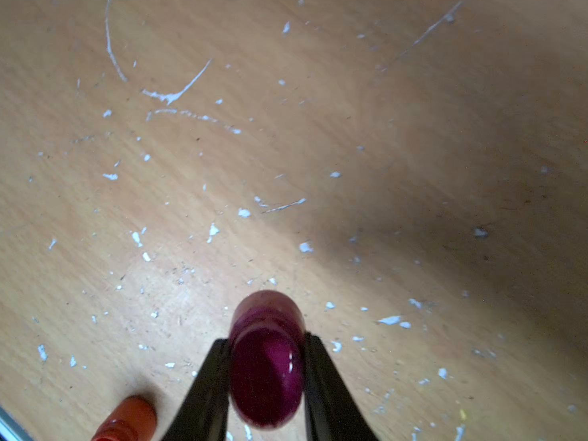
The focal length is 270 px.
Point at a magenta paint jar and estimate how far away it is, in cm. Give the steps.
Location: (268, 322)
Endpoints: (231, 359), (302, 359)
Span in the image = 302 - 231 = 71 px
Physical span ≈ 2.2 cm
Distance from the camera = focal length * physical span / span in the image = 270 * 2.2 / 71 = 8.4 cm
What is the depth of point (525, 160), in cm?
18.0
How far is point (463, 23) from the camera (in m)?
0.19
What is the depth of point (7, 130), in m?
0.21
